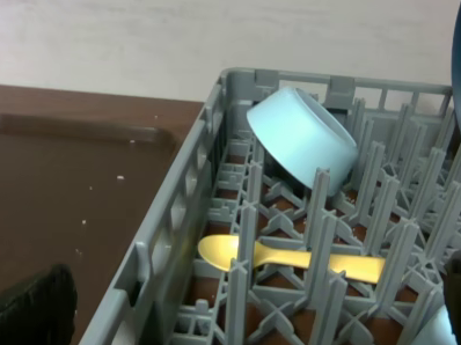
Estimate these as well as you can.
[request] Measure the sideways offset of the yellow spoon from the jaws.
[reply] About 1.1 inches left, I think.
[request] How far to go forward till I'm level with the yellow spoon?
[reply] Something like 6.7 inches.
